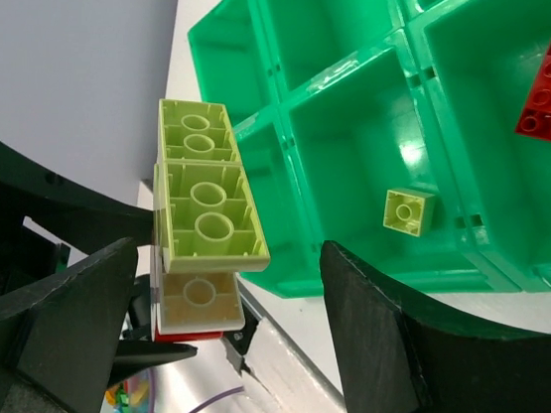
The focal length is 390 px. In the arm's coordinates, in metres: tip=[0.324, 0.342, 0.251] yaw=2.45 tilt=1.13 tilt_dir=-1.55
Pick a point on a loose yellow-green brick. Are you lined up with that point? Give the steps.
Loose yellow-green brick: at (409, 209)
Where the gripper would land if lowered straight down: (488, 202)
Gap right in the picture ≈ -0.049 m
Gap up in the picture ≈ -0.010 m
Picture right, in the arm's axes = (cos(yaw), sin(yaw)) = (cos(2.45), sin(2.45)) = (-0.770, 0.638)
Picture up, in the arm's axes = (-sin(yaw), cos(yaw)) = (-0.638, -0.770)
Move = gap right · picture right + gap up · picture up = -0.049 · (-0.770, 0.638) + (-0.010) · (-0.638, -0.770) = (0.044, -0.024) m
Goal = tip + move = (0.324, 0.342) + (0.044, -0.024) = (0.368, 0.318) m
Distance to move = √(0.044² + (-0.024)²) = 0.050 m
Lined up (within 0.02 m)? 0.050 ≥ 0.02, so no
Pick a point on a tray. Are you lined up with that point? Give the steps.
Tray: at (352, 230)
Where the gripper would land if lowered straight down: (488, 202)
Gap right in the picture ≈ -0.089 m
Gap up in the picture ≈ -0.031 m
Picture right, in the arm's axes = (cos(yaw), sin(yaw)) = (cos(2.45), sin(2.45)) = (-0.770, 0.638)
Picture up, in the arm's axes = (-sin(yaw), cos(yaw)) = (-0.638, -0.770)
Move = gap right · picture right + gap up · picture up = -0.089 · (-0.770, 0.638) + (-0.031) · (-0.638, -0.770) = (0.088, -0.033) m
Goal = tip + move = (0.324, 0.342) + (0.088, -0.033) = (0.412, 0.309) m
Distance to move = √(0.088² + (-0.033)²) = 0.094 m
Lined up (within 0.02 m)? 0.094 ≥ 0.02, so no
